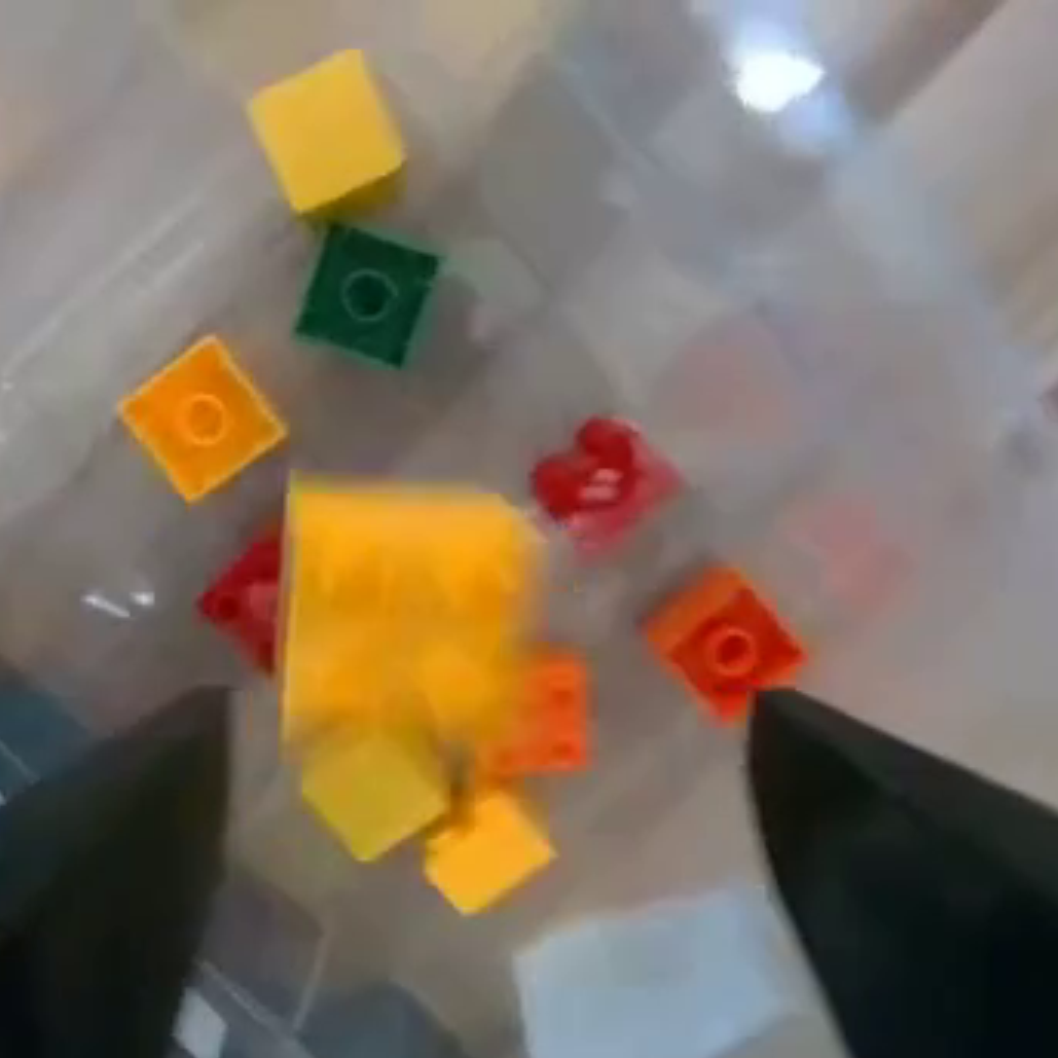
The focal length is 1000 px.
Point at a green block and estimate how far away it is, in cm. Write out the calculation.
Pixel: (371, 288)
Opposite edges: (312, 275), (423, 314)
Apparent size = sqrt((423 - 312)^2 + (314 - 275)^2) = 118 px
Actual size: about 3.0 cm
Distance from the camera = focal length * actual size / apparent size = 1000 * 3.0 / 118 = 25.4 cm
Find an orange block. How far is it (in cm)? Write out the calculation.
Pixel: (720, 636)
Opposite edges: (686, 680), (767, 604)
Apparent size = sqrt((767 - 686)^2 + (680 - 604)^2) = 111 px
Actual size: about 3.1 cm
Distance from the camera = focal length * actual size / apparent size = 1000 * 3.1 / 111 = 27.9 cm
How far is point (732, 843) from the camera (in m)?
0.315
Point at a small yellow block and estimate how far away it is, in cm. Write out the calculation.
Pixel: (205, 427)
Opposite edges: (165, 370), (239, 469)
Apparent size = sqrt((239 - 165)^2 + (469 - 370)^2) = 124 px
Actual size: about 3.2 cm
Distance from the camera = focal length * actual size / apparent size = 1000 * 3.2 / 124 = 25.8 cm
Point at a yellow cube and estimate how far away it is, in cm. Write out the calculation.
Pixel: (322, 121)
Opposite edges: (272, 168), (386, 114)
Apparent size = sqrt((386 - 272)^2 + (168 - 114)^2) = 126 px
Actual size: about 3.0 cm
Distance from the camera = focal length * actual size / apparent size = 1000 * 3.0 / 126 = 23.8 cm
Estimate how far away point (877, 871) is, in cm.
8.2
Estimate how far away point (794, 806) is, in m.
0.097
